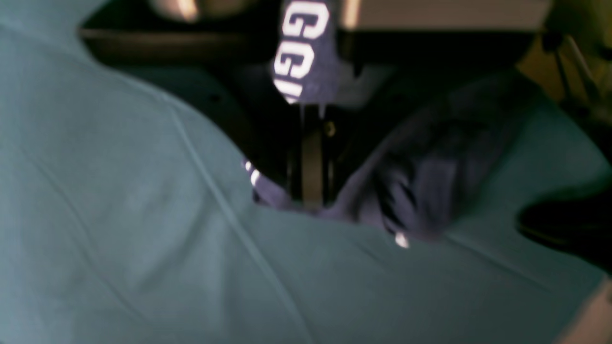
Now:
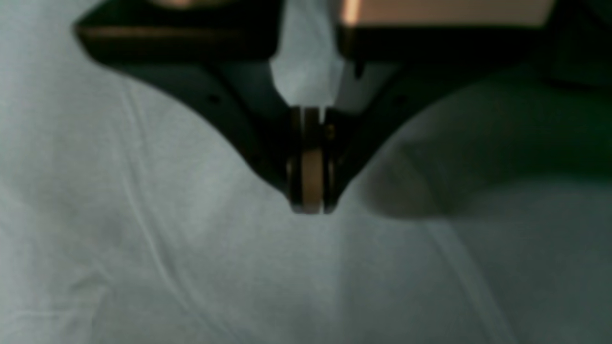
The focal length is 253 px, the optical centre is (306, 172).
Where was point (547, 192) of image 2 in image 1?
[315, 270]
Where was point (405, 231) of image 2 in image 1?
[252, 287]
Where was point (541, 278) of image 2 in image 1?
[310, 303]
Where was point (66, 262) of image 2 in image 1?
[42, 306]
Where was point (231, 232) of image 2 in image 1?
[152, 292]
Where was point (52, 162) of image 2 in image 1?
[19, 252]
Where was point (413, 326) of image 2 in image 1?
[253, 324]
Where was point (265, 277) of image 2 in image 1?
[175, 312]
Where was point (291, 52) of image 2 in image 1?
[190, 201]
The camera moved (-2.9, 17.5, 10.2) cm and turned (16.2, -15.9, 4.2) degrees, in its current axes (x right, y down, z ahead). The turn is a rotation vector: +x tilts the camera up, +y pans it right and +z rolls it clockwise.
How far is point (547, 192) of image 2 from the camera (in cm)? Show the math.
Same point in image 1: (315, 270)
Lens distortion: small
Corrected for the turn = (315, 270) rotated by (-16.2, 15.9, -4.2) degrees = (409, 371)
Disparity in y = 371 - 192 = 179 px
Pixels from centre = 371 - 172 = 199 px
Depth = (focal length * move down - pixels from centre * move ahead) / disparity = (253 * 17.5 - 199 * 10.2) / 179 = (4427.5 - 2029.8) / 179 = 2397.7 / 179 = 13.4 cm
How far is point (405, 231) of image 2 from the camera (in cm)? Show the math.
Same point in image 1: (252, 287)
Lens distortion: small
Corrected for the turn = (252, 287) rotated by (-16.2, 15.9, -4.2) degrees = (333, 388)
Disparity in y = 388 - 231 = 157 px
Pixels from centre = 388 - 172 = 216 px
Depth = (focal length * move down - pixels from centre * move ahead) / disparity = (253 * 17.5 - 216 * 10.2) / 157 = (4427.5 - 2203.2) / 157 = 2224.3 / 157 = 14.2 cm
